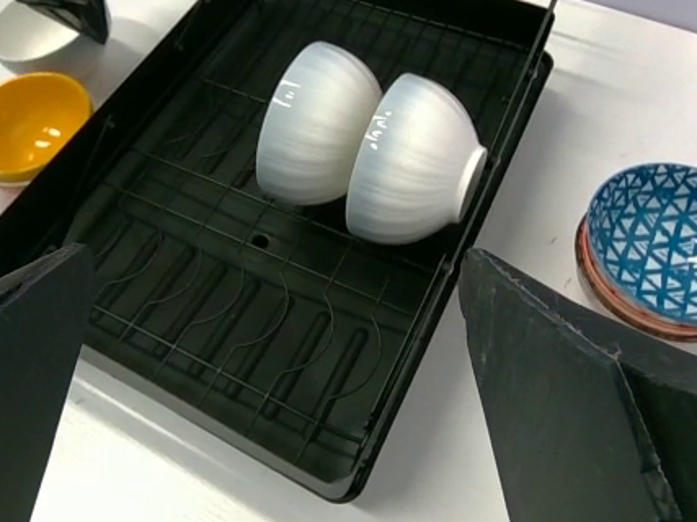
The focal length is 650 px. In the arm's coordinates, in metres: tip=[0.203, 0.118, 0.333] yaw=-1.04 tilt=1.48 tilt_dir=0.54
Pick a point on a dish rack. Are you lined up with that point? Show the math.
Dish rack: pixel (279, 330)
Going straight down, the gripper lands at: (331, 485)
Offset right in the image: about -0.035 m
Offset up in the image: about 0.105 m
Image right, in the arm's axes = (cos(yaw), sin(yaw)) = (cos(-1.04), sin(-1.04)) = (0.506, -0.862)
Image up, in the arm's axes = (-sin(yaw), cos(yaw)) = (0.862, 0.506)
Move = offset right * image right + offset up * image up = -0.035 * (0.506, -0.862) + 0.105 * (0.862, 0.506) = (0.073, 0.083) m
Goal = tip + move = (0.203, 0.118) + (0.073, 0.083) = (0.276, 0.201) m
Length of the move = sqrt(0.073^2 + 0.083^2) = 0.111 m
Lined up (within 0.02 m)? 0.111 >= 0.02, so no
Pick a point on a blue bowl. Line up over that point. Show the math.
Blue bowl: pixel (679, 237)
Going straight down, the gripper lands at: (331, 485)
Offset right in the image: about 0.256 m
Offset up in the image: about 0.162 m
Image right, in the arm's axes = (cos(yaw), sin(yaw)) = (cos(-1.04), sin(-1.04)) = (0.506, -0.862)
Image up, in the arm's axes = (-sin(yaw), cos(yaw)) = (0.862, 0.506)
Move = offset right * image right + offset up * image up = 0.256 * (0.506, -0.862) + 0.162 * (0.862, 0.506) = (0.269, -0.139) m
Goal = tip + move = (0.203, 0.118) + (0.269, -0.139) = (0.472, -0.021) m
Length of the move = sqrt(0.269^2 + (-0.139)^2) = 0.303 m
Lined up to begin with (within 0.02 m)? 0.303 >= 0.02, so no
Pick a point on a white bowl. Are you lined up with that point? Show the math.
White bowl: pixel (421, 155)
Going straight down, the gripper lands at: (331, 485)
Offset right in the image: about 0.065 m
Offset up in the image: about 0.170 m
Image right, in the arm's axes = (cos(yaw), sin(yaw)) = (cos(-1.04), sin(-1.04)) = (0.506, -0.862)
Image up, in the arm's axes = (-sin(yaw), cos(yaw)) = (0.862, 0.506)
Move = offset right * image right + offset up * image up = 0.065 * (0.506, -0.862) + 0.170 * (0.862, 0.506) = (0.179, 0.030) m
Goal = tip + move = (0.203, 0.118) + (0.179, 0.030) = (0.382, 0.148) m
Length of the move = sqrt(0.179^2 + 0.030^2) = 0.181 m
Lined up (within 0.02 m)? 0.181 >= 0.02, so no
